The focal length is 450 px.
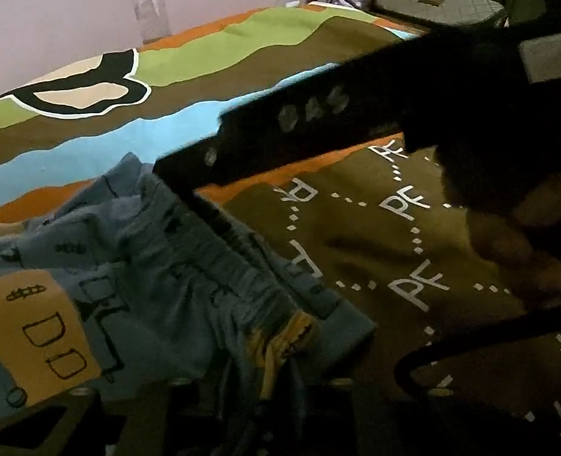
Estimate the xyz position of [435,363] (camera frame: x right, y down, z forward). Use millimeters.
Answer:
(70, 60, 187)

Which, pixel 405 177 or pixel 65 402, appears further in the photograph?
pixel 405 177

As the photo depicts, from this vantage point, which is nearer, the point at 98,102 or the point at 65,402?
the point at 65,402

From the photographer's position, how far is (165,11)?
1.688ft

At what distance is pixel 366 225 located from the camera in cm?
25.9

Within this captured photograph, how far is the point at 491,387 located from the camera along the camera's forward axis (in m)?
0.17

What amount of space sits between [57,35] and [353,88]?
0.45 meters

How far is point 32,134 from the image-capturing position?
12.66 inches

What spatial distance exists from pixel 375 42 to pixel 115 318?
427 millimetres

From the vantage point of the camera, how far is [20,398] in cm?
12.4

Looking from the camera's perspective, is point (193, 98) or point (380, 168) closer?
point (380, 168)

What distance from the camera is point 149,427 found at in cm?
7.9

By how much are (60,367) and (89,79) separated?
0.35 meters

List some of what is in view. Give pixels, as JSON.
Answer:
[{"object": "pants", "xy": [28, 319]}, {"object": "looping black cable", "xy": [499, 330]}]

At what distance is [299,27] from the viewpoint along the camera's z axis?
49.2 centimetres

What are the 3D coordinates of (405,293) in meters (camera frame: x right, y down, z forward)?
(0.063, 0.032, 0.218)

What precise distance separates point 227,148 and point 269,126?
1.6cm

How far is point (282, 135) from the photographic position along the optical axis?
12.3cm
